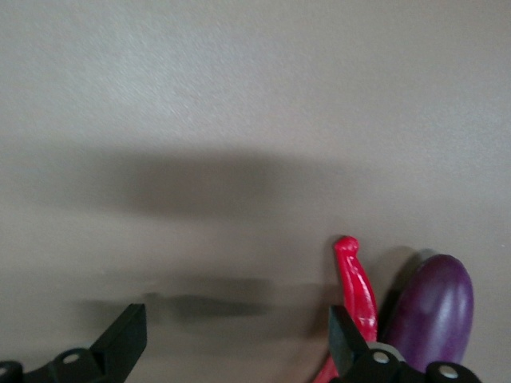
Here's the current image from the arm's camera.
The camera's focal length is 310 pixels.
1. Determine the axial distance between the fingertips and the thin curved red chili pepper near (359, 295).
0.6 centimeters
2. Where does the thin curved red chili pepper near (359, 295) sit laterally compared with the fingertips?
right 6.6 centimeters
